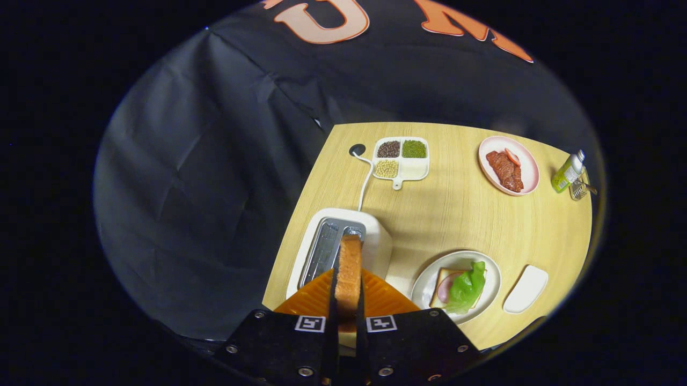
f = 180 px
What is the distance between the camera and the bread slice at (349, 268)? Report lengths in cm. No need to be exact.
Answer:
11 centimetres
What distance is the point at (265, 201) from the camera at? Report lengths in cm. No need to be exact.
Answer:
86 centimetres
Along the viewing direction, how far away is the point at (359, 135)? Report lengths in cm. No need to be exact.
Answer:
59 centimetres
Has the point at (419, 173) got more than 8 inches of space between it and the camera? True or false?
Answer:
true
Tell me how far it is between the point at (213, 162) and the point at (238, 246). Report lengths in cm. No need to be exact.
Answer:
49 centimetres
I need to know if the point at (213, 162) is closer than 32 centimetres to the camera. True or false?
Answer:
false
